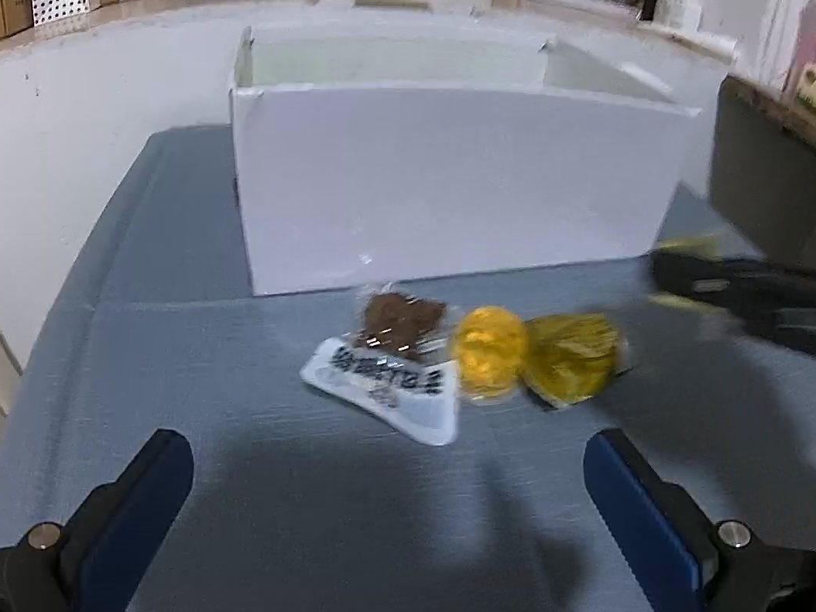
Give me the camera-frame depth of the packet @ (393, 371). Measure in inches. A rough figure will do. 9
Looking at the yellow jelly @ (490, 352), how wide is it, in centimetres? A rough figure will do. 4
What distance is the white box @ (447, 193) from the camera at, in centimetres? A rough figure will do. 24
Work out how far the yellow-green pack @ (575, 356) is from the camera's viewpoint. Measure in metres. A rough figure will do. 0.21
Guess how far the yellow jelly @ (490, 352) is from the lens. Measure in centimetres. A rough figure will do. 22
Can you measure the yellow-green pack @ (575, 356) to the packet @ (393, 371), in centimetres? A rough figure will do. 9
